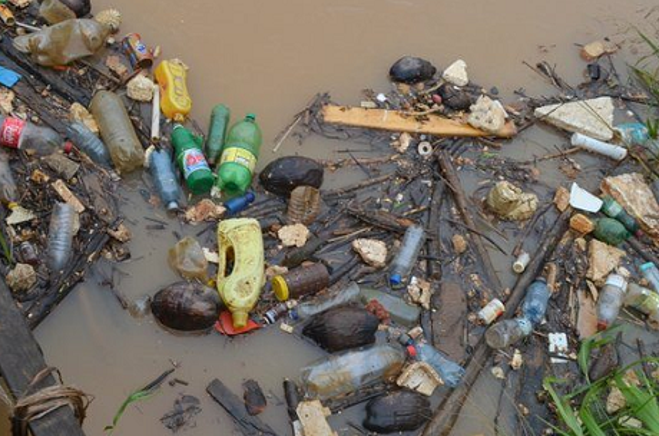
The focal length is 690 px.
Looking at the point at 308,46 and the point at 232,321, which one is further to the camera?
the point at 308,46

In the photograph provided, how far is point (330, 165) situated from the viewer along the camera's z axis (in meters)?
4.43

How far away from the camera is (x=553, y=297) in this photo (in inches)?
166

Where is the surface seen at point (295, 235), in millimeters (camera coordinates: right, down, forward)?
(-197, 104, 3995)

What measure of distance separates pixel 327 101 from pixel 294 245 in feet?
4.02

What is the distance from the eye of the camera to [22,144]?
390 cm

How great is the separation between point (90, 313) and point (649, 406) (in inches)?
111

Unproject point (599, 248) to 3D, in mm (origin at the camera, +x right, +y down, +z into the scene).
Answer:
(1669, 191, 4398)

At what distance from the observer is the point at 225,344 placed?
360cm

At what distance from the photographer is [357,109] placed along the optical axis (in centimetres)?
472

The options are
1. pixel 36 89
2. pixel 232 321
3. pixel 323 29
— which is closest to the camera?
pixel 232 321

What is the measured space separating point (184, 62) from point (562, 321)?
293 centimetres

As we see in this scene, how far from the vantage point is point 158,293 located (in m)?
3.56

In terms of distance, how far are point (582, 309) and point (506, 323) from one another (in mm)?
564

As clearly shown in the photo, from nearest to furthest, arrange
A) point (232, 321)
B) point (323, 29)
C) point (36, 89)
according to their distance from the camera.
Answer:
point (232, 321)
point (36, 89)
point (323, 29)

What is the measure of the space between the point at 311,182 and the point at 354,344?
1.03m

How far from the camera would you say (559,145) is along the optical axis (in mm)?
4968

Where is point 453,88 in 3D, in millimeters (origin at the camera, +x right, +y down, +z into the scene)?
(873, -918, 4963)

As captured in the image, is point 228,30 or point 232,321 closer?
point 232,321

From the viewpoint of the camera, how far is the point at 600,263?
170 inches

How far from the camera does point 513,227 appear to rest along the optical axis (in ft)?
14.7

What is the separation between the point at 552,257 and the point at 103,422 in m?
2.80
